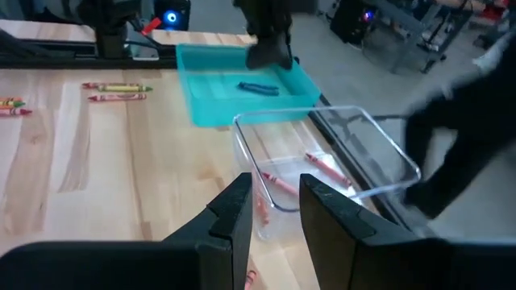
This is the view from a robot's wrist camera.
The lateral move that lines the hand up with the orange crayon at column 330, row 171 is 11.9 cm to the right.
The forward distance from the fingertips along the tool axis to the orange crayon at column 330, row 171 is 30.9 cm.
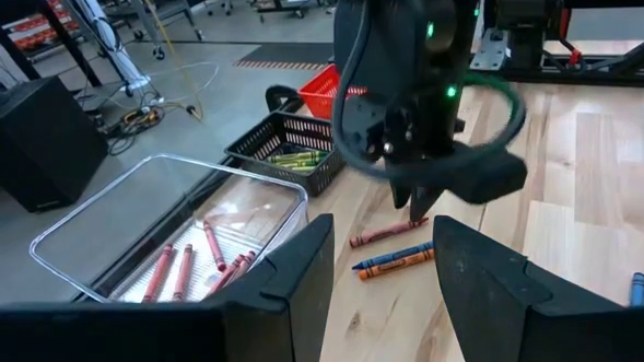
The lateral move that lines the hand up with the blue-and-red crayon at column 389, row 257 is 2.7 cm to the right.
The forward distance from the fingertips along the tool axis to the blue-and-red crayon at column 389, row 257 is 21.3 cm.
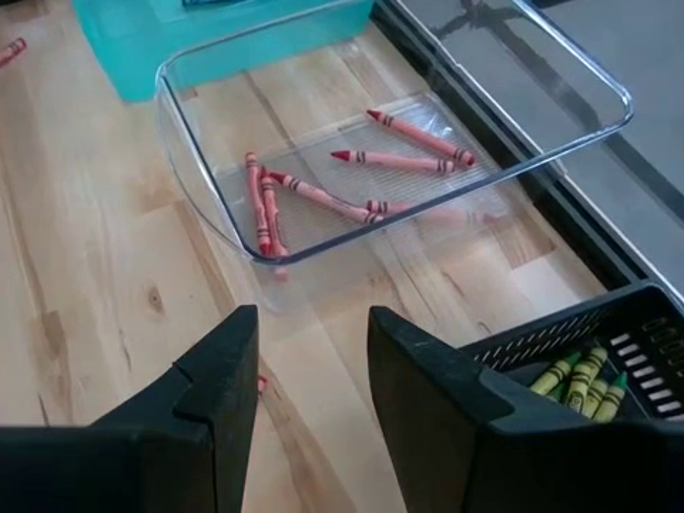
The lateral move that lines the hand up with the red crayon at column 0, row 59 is 26.2 cm to the left.
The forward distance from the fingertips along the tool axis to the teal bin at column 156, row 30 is 29.1 cm.
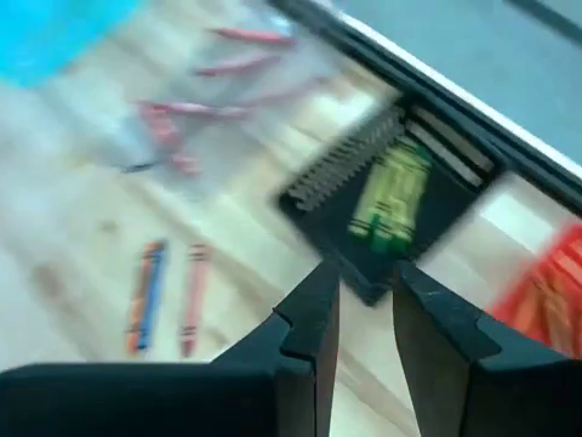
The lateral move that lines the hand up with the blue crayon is 16.3 cm to the left.
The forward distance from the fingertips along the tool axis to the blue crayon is 21.2 cm.
